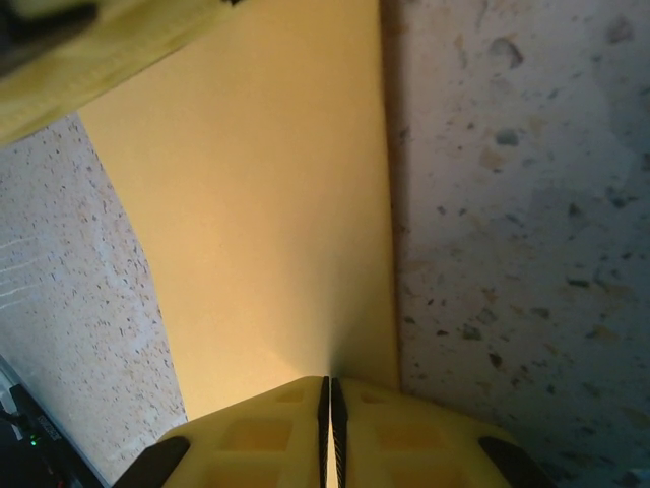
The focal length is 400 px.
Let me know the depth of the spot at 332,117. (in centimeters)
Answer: 6.9 centimeters
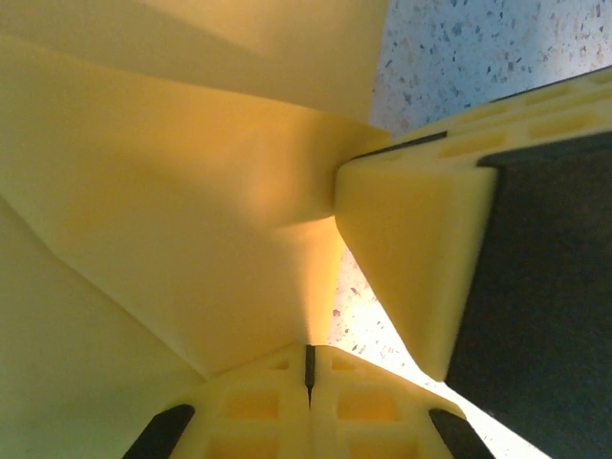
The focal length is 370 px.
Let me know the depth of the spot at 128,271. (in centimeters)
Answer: 6.6 centimeters
